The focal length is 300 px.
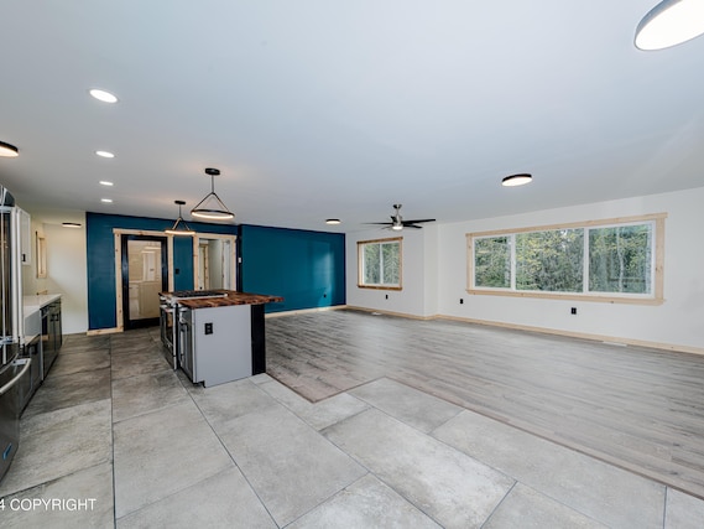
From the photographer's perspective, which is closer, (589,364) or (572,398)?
(572,398)

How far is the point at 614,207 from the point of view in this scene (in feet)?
16.9

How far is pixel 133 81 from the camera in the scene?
182 centimetres

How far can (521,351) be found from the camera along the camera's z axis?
467 centimetres

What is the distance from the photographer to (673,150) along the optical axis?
2897 millimetres

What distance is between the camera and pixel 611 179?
387 cm

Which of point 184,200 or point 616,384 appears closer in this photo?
point 616,384

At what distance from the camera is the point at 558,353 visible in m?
4.50

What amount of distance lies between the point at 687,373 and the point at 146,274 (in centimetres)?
948

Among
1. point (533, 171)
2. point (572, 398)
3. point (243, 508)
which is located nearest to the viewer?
point (243, 508)

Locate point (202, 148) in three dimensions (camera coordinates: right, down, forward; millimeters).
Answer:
(-1426, -1111, 2850)

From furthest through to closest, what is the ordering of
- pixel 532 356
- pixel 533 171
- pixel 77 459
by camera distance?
pixel 532 356 > pixel 533 171 > pixel 77 459

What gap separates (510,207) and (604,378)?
3.31 meters

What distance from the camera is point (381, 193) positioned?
15.3ft

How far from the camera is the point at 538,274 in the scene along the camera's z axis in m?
6.14

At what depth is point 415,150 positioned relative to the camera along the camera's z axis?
294 centimetres

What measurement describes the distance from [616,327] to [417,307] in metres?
3.94

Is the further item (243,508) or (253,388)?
(253,388)

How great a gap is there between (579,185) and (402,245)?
447 cm

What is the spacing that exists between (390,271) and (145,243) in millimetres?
6159

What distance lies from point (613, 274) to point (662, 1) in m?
5.47

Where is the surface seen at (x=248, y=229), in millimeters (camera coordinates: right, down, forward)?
(-2718, -912, 7812)

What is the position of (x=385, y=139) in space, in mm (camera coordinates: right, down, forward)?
(304, -1129, 2669)
